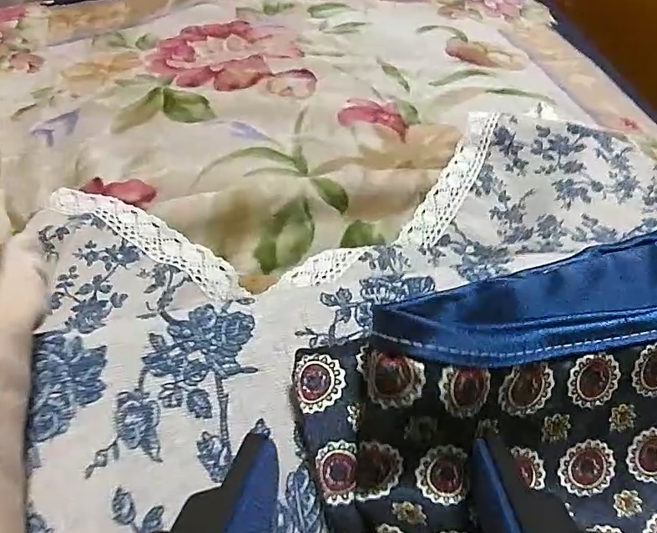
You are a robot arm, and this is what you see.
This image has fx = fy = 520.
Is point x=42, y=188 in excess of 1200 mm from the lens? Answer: No
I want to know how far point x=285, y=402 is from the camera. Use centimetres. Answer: About 13.5 cm
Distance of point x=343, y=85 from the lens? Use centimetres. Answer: About 74.0 cm
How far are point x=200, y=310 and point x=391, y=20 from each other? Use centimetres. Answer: About 93.8 cm
